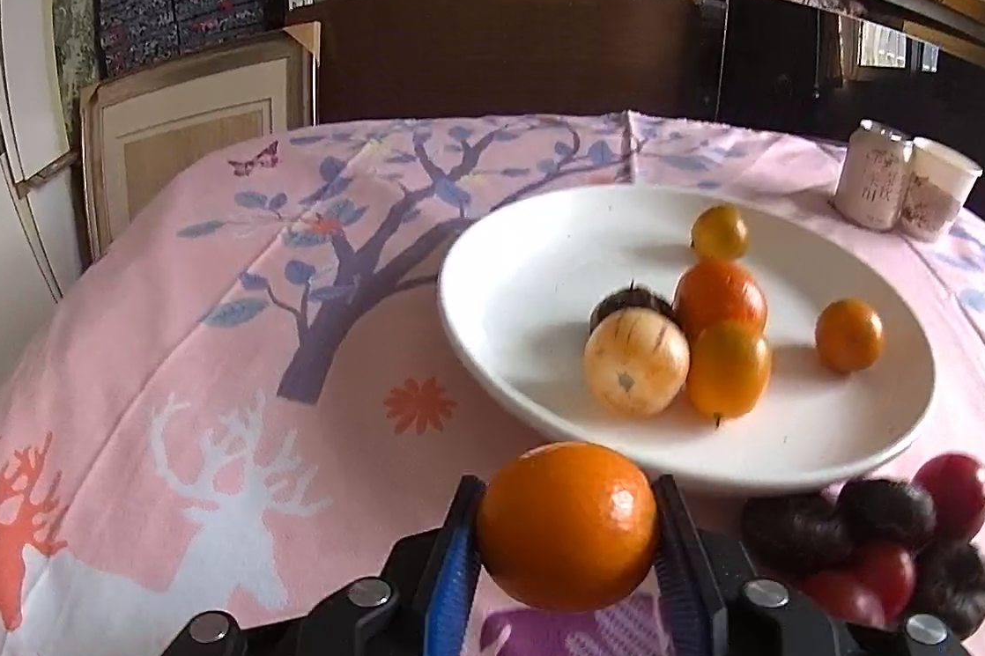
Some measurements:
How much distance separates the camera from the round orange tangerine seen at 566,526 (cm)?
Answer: ~9.5cm.
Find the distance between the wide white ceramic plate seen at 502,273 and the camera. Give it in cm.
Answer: ~28.8cm.
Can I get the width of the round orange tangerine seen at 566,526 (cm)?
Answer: ~3.5cm.
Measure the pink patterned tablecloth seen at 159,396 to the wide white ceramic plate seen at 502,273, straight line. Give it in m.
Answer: ~0.195m.
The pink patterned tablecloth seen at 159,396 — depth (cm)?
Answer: ~21.4cm.
